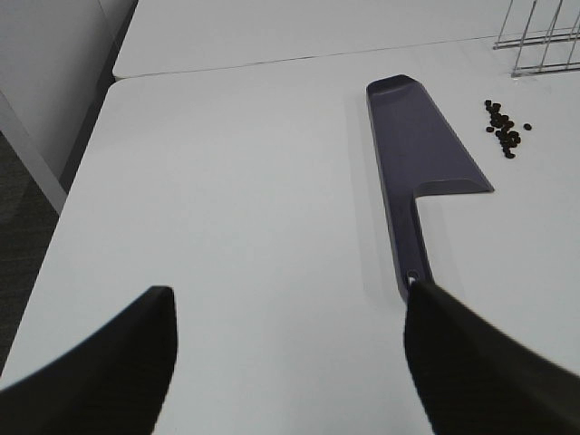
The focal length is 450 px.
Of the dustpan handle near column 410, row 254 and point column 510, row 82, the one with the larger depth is point column 510, row 82.
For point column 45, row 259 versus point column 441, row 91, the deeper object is point column 441, row 91.
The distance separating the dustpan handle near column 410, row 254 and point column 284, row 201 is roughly 14.5 cm.
